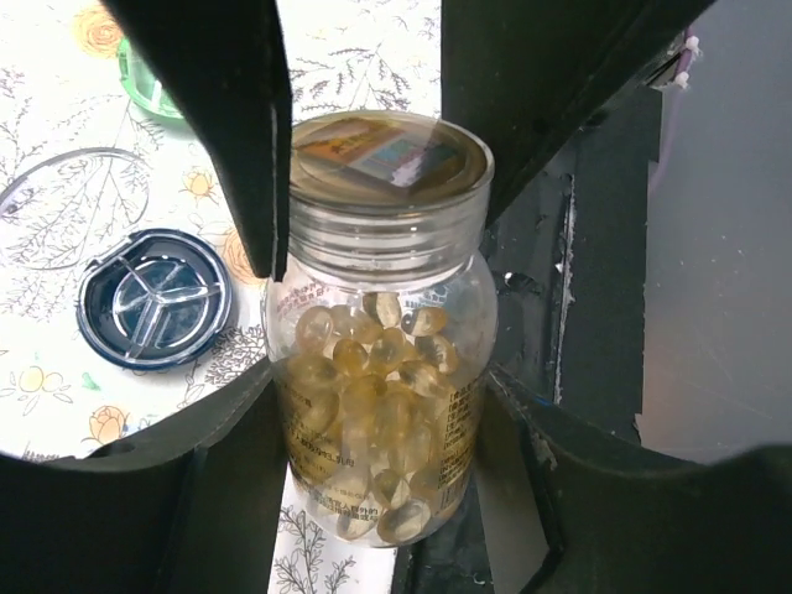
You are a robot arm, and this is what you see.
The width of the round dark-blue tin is 7 cm.
